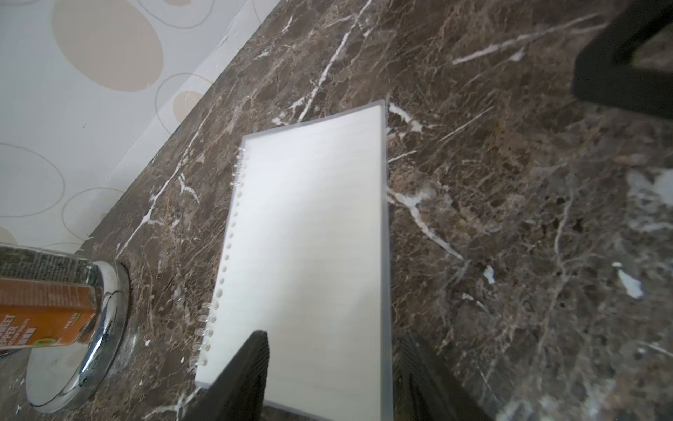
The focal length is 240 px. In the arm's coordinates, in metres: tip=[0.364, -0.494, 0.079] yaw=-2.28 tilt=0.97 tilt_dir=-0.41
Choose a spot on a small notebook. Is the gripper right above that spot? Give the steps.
Small notebook: at (302, 284)
Where the gripper would land: (373, 338)
Offset right in the picture ≈ -0.051 m
Offset up in the picture ≈ 0.034 m
Picture right, in the arm's axes = (cos(yaw), sin(yaw)) = (cos(-2.28), sin(-2.28)) = (-0.651, -0.759)
Picture up, in the arm's axes = (-sin(yaw), cos(yaw)) = (0.759, -0.651)
Move = offset right × picture right + offset up × picture up = -0.051 × (-0.651, -0.759) + 0.034 × (0.759, -0.651) = (0.059, 0.017) m
New position = tip + move = (0.364, -0.494) + (0.059, 0.017) = (0.423, -0.477) m
Length of the move = √(0.059² + 0.017²) = 0.061 m
Lined up (within 0.02 m)? 0.061 ≥ 0.02, so no
